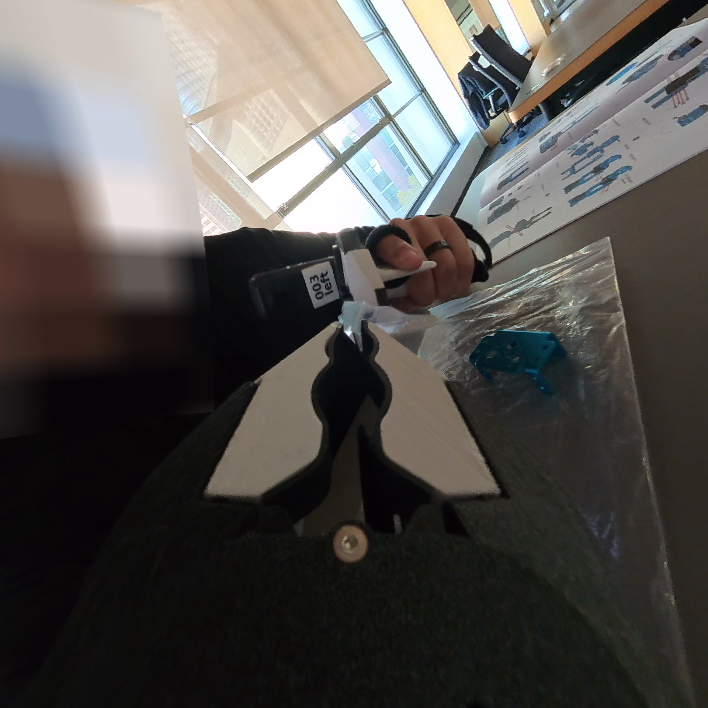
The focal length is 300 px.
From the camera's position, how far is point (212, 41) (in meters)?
1.89

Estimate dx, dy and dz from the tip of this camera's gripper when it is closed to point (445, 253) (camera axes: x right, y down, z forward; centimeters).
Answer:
(7.2, -6.3, 7.8)

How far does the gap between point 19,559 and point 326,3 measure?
410.7 cm

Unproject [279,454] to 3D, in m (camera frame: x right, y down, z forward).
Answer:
(-0.018, 0.024, 0.072)

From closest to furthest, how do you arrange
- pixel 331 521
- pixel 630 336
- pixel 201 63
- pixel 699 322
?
pixel 699 322
pixel 630 336
pixel 331 521
pixel 201 63

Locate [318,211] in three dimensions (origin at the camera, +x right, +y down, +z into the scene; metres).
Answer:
(-0.294, -1.174, 2.452)

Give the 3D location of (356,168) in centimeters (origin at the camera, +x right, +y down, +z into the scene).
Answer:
(2.7, -180.0, 287.9)

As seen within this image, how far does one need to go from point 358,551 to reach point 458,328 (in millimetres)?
289

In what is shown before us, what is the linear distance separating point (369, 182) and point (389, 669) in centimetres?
340.3

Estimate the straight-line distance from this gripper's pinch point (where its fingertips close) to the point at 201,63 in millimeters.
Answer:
2589

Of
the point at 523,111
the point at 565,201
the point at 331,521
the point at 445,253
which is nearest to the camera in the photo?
the point at 445,253

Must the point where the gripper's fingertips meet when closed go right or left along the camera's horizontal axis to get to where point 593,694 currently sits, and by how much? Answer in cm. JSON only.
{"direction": "right", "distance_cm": 3.1}

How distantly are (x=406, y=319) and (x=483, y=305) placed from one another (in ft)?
0.64

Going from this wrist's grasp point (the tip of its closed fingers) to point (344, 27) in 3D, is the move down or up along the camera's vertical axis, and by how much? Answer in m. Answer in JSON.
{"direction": "up", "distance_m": 3.020}

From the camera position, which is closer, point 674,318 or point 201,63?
point 674,318

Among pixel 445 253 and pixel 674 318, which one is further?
pixel 445 253

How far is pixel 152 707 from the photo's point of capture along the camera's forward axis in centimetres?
3.6

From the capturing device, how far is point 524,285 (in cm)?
28.0

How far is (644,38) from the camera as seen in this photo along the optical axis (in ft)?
2.30

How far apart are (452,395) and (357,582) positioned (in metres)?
0.06

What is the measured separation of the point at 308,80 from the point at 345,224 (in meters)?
1.08

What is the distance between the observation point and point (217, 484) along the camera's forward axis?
6.5 cm

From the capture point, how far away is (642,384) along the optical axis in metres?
0.16

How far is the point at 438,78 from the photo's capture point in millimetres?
3804

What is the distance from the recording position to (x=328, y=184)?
8.505 feet

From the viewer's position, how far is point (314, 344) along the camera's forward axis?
11.4 cm
